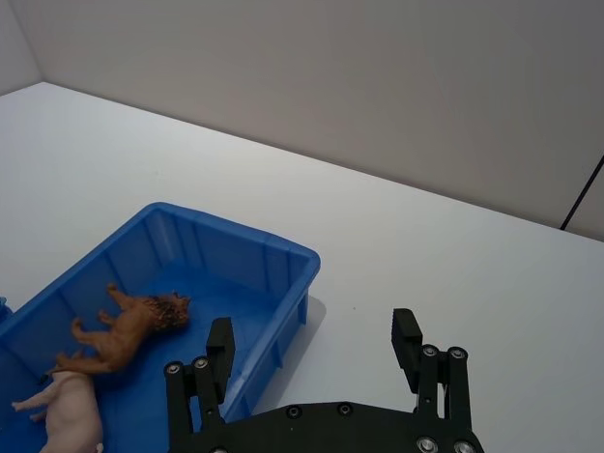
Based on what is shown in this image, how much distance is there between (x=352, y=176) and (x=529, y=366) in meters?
0.298

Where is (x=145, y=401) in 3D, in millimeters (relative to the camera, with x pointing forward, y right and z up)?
(289, -120, -134)

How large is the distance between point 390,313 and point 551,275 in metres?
0.176

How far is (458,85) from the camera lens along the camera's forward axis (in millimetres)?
408

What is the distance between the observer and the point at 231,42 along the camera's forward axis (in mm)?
521

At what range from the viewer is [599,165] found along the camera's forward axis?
0.385m

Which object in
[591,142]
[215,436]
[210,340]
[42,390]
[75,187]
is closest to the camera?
[215,436]

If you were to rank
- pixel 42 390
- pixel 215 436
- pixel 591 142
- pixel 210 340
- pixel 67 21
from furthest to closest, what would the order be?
pixel 67 21 → pixel 591 142 → pixel 42 390 → pixel 210 340 → pixel 215 436

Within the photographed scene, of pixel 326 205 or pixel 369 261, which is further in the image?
pixel 326 205

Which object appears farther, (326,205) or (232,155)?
(232,155)

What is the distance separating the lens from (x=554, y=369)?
31.1cm

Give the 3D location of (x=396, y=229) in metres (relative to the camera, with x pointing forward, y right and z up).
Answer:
(0.437, 0.108, -0.003)

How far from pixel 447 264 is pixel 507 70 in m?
0.204

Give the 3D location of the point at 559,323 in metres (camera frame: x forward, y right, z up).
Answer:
(0.343, 0.234, -0.088)

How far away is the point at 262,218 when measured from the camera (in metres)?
0.455

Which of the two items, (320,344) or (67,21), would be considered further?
(67,21)

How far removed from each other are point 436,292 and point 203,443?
0.309m

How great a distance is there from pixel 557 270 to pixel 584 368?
0.108 meters

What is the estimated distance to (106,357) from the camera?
0.916 feet

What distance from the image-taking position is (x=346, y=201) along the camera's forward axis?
0.476 metres

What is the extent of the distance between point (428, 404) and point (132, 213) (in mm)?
428

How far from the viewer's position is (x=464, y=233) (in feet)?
1.407

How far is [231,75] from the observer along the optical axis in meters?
0.553
